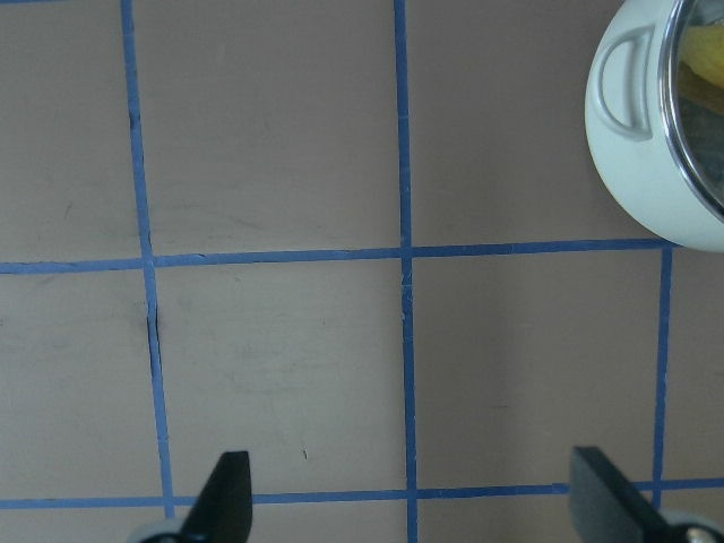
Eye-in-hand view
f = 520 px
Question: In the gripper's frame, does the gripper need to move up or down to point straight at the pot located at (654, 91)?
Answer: Up

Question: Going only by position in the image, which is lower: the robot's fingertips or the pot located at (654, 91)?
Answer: The robot's fingertips

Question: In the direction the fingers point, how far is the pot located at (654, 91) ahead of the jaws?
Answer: 0.198 metres

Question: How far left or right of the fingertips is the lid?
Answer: Right 0.234 metres

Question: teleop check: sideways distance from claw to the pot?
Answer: Right 0.177 metres

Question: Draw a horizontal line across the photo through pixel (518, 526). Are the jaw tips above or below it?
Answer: Above

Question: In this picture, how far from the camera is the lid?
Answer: 0.391 metres

